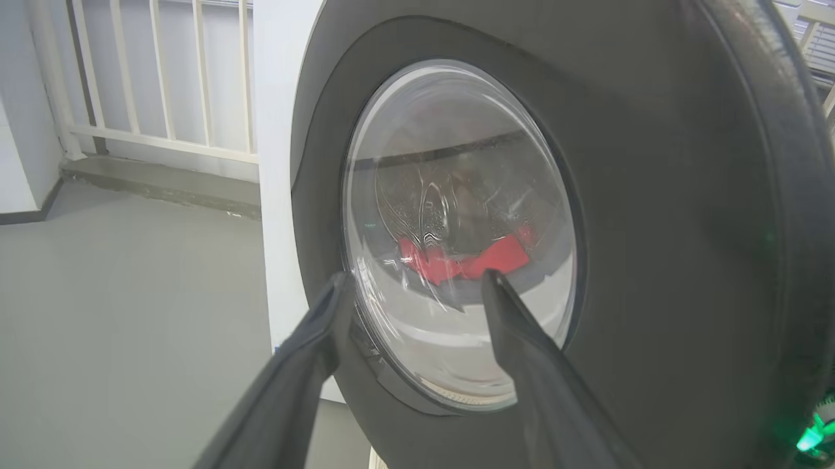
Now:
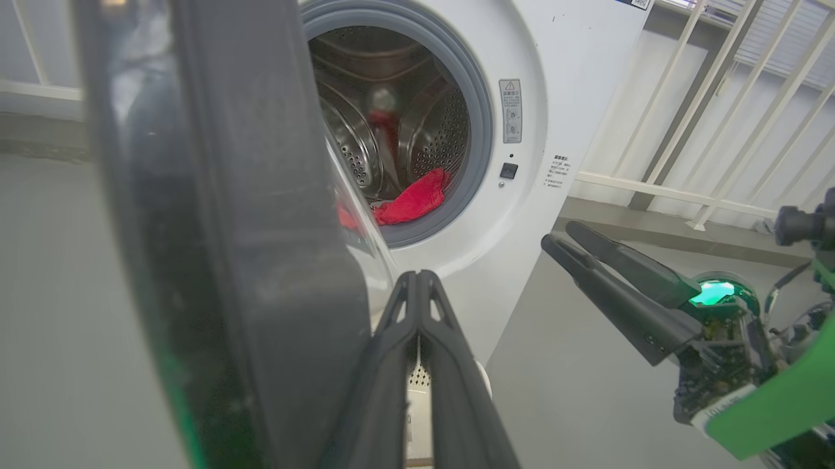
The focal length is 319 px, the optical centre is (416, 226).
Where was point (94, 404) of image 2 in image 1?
[174, 427]
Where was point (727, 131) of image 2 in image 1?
out of view
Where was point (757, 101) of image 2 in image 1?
out of view
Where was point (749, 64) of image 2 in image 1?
out of view
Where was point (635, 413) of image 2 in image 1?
out of view
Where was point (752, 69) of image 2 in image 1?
out of view
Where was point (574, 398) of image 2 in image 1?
out of view
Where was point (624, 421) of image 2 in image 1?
out of view
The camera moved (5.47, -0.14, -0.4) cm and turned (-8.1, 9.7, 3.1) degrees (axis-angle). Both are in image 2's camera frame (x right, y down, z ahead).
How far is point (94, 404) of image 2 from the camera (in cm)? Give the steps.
In image 1: (174, 427)
Lens distortion: too large to triangulate
Estimated depth ≈ 50.3 cm
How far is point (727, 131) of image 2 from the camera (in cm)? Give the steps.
In image 1: out of view, so can't triangulate
Estimated depth ≈ 121.1 cm
